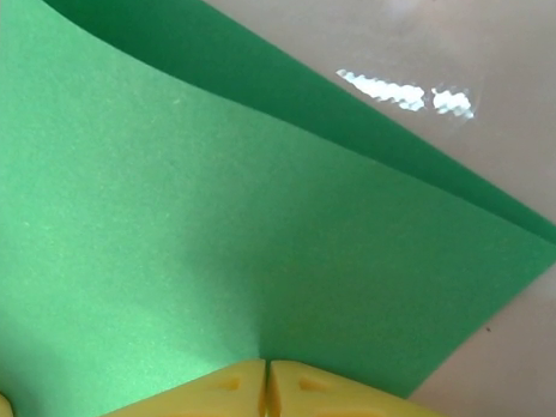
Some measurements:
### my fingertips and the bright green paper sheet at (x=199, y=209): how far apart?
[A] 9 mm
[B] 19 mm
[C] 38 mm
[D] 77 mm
[C]

